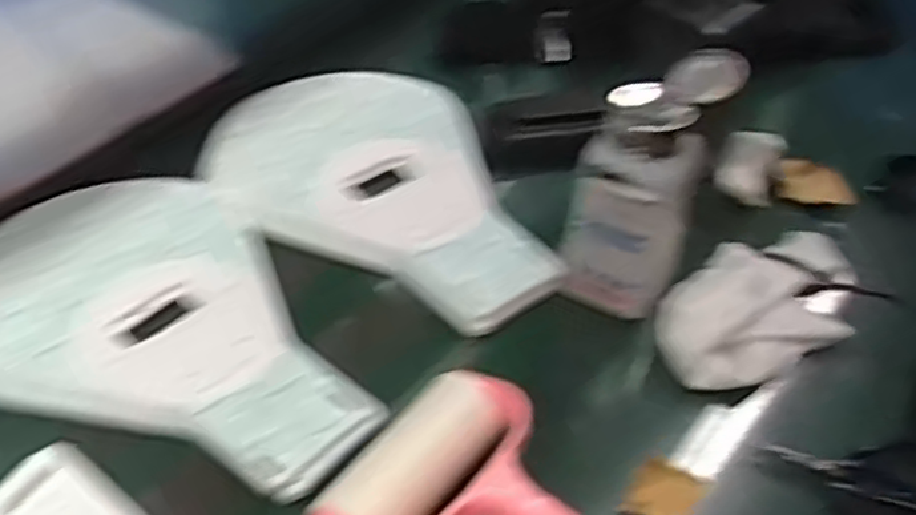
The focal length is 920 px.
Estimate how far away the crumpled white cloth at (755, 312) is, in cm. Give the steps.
Edge pixels: (654, 328), (854, 329)
True size ≈ 11.8 cm
Apparent size = √((854 - 654)² + (329 - 328)²) = 200 px
Distance from the camera = focal length × true size / apparent size = 920 × 11.8 / 200 = 54.3 cm
